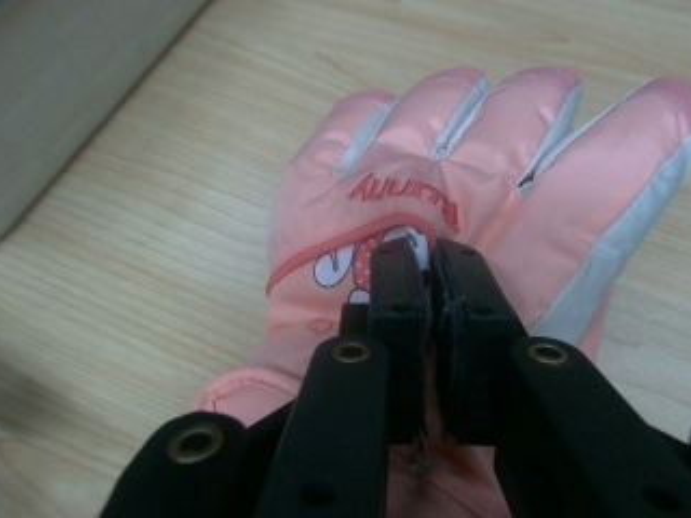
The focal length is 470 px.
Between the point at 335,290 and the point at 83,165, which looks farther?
the point at 83,165

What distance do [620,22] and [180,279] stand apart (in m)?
0.27

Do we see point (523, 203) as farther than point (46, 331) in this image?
No

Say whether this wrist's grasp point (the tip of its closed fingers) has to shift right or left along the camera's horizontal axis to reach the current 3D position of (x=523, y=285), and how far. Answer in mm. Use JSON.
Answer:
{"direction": "right", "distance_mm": 30}

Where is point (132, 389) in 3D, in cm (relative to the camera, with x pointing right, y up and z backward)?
(-8.1, -5.0, -18.5)

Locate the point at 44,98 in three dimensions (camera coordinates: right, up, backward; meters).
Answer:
(-0.129, 0.069, -0.209)

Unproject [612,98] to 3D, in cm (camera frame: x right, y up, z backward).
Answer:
(13.5, 8.1, -22.7)

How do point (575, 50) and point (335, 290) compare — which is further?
point (575, 50)

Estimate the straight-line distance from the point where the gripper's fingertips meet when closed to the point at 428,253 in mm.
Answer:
12

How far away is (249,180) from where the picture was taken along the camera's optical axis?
0.22m

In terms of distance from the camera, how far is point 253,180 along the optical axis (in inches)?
8.81

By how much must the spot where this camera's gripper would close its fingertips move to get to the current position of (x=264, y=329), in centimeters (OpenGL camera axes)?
(-4.8, -2.2, -7.9)

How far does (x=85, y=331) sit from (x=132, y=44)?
144 mm

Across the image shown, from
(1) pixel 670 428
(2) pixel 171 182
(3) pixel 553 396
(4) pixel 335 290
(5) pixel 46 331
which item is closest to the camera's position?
(3) pixel 553 396

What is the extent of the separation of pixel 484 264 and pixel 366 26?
0.707ft

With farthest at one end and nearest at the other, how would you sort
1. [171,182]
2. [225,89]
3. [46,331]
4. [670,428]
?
[225,89]
[171,182]
[46,331]
[670,428]

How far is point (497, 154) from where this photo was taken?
0.450ft

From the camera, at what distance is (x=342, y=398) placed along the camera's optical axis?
0.201 feet

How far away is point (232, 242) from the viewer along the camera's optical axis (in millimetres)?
210

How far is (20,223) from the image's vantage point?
22.4cm

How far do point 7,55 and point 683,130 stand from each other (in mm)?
231

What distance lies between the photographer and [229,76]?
256 millimetres

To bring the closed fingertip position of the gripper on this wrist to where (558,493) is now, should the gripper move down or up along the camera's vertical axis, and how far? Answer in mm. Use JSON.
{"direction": "down", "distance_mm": 22}

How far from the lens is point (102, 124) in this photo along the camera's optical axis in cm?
24.7

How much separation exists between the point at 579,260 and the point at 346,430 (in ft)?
0.28

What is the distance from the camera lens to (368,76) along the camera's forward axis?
0.25m

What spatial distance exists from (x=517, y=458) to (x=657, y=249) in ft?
0.54
